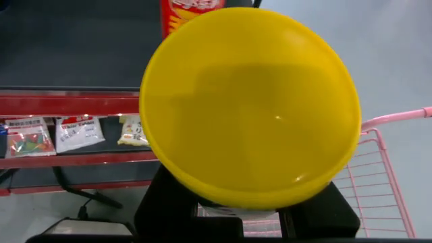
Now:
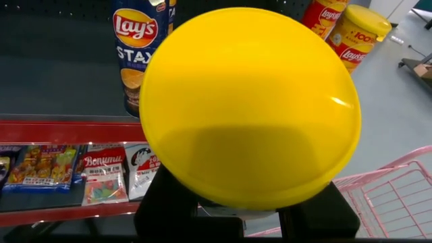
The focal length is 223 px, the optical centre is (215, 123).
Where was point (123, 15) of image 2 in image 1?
out of view
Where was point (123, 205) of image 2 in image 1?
[51, 158]
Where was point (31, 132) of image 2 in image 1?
out of view
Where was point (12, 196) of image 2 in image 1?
out of view
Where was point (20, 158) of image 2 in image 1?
out of view
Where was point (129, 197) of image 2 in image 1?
[56, 151]
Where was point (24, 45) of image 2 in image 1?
out of view
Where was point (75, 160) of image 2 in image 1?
out of view
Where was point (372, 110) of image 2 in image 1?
[392, 50]
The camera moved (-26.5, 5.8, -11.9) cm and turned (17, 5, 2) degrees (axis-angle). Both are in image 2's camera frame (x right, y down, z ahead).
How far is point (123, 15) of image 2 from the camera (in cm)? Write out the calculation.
In image 1: out of view, so can't triangulate
Estimated depth ≈ 23.9 cm
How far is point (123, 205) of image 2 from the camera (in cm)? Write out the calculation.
In image 1: (51, 158)
Lens distortion: small
Without the rotation = (51, 158) rotated by (-17, -5, -2) degrees = (1, 245)
Shift in x = 1 - 123 = -122 px
Pixels from centre = 1 - 215 = -214 px
Depth = (focal length * move right - pixels from centre * move ahead) / shift = (223 * (-26.5) - (-214) * (-11.9)) / (-122) = (-5909.5 - 2546.6) / (-122) = -8456.1 / (-122) = 69.3 cm
